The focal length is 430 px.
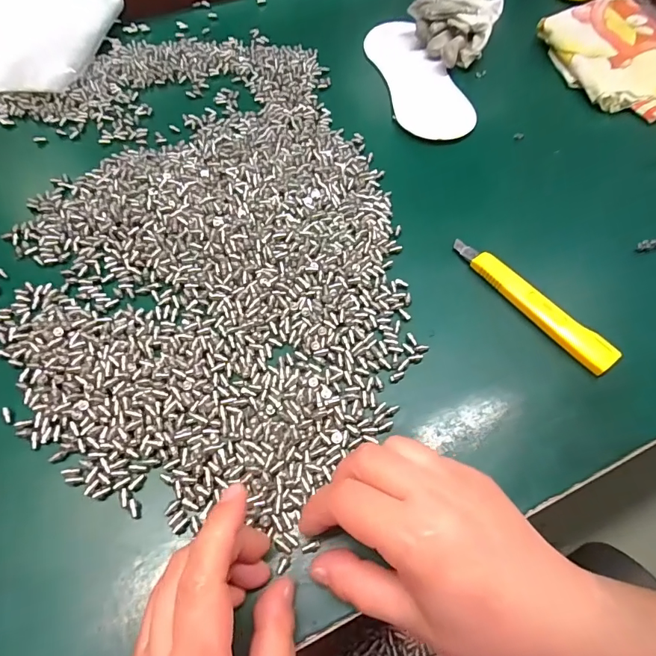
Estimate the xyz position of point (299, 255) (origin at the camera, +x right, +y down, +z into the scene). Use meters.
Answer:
(-0.021, -0.053, 0.317)

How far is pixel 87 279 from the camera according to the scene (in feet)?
1.04

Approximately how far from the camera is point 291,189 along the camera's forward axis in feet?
1.15

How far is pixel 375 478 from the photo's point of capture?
206 millimetres

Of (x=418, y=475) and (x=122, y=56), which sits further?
(x=122, y=56)

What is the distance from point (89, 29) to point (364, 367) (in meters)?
0.45

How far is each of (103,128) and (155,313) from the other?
0.22 meters

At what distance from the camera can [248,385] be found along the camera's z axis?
0.28m

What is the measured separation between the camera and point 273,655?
0.19m

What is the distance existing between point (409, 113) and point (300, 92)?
0.11 metres

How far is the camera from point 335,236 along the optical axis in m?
0.33

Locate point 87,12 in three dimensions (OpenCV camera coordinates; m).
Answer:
(-0.244, -0.321, 0.442)

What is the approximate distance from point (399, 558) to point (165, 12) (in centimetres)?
60.0

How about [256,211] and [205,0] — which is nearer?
[256,211]

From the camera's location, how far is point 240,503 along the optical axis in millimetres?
197

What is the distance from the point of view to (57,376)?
0.28 meters

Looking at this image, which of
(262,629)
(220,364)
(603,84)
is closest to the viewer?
(262,629)

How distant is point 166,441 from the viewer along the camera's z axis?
0.26 m

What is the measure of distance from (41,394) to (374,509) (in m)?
0.22

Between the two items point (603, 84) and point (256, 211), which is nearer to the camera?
point (256, 211)

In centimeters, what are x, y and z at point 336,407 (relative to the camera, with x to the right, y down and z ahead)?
(0.5, 4.9, 26.8)

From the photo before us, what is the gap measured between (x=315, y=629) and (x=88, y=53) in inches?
20.99

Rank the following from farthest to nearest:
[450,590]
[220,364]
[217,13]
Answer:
[217,13] > [220,364] > [450,590]
